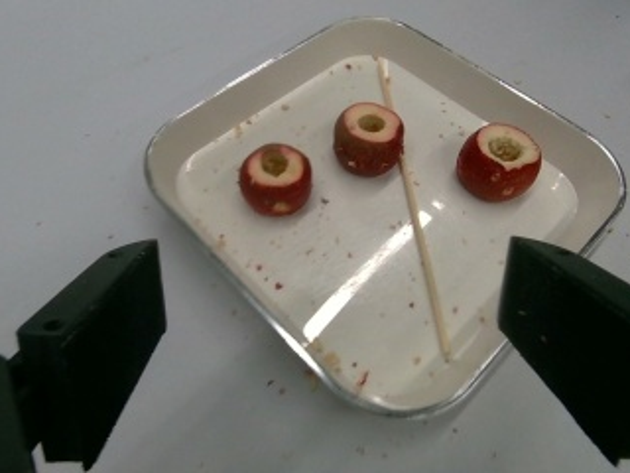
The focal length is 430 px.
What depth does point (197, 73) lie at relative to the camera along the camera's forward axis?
219 mm

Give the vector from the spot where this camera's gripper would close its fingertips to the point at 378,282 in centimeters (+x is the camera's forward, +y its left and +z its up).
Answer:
(4.8, -2.1, -1.0)

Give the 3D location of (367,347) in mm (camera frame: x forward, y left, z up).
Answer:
(149, -18, -38)

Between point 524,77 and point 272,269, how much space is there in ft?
0.560

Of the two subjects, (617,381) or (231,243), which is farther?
(231,243)

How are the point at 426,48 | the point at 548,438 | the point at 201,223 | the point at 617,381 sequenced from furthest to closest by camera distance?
the point at 426,48
the point at 201,223
the point at 548,438
the point at 617,381

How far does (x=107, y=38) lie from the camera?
0.231 m

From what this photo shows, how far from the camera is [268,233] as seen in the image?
0.558 feet

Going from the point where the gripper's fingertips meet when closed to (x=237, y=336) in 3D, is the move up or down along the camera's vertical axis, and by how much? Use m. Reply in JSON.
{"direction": "down", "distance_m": 0.028}

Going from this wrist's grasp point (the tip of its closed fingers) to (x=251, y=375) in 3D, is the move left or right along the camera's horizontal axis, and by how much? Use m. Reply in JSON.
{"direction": "left", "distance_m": 0.024}

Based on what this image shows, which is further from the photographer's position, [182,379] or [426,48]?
[426,48]

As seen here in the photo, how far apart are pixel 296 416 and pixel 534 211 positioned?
12.6 centimetres

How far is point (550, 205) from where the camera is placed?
7.24 inches

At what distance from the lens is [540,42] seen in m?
0.245

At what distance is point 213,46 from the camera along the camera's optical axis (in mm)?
230

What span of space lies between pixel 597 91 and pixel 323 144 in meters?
0.147

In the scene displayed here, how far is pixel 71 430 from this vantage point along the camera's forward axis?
62 mm

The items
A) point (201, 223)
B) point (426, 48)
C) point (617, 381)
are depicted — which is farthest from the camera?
point (426, 48)

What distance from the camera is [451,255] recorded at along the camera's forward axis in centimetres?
16.9

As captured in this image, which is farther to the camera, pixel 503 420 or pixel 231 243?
pixel 231 243

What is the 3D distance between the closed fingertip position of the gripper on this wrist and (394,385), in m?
0.056

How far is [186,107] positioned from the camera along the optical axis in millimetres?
207

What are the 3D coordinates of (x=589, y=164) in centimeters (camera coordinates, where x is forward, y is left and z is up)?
(18.4, -11.3, 3.0)

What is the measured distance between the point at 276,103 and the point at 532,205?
12.3 centimetres

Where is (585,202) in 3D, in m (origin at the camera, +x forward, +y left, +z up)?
(0.183, -0.111, 0.014)

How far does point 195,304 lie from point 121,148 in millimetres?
87

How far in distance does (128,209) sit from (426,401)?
0.135m
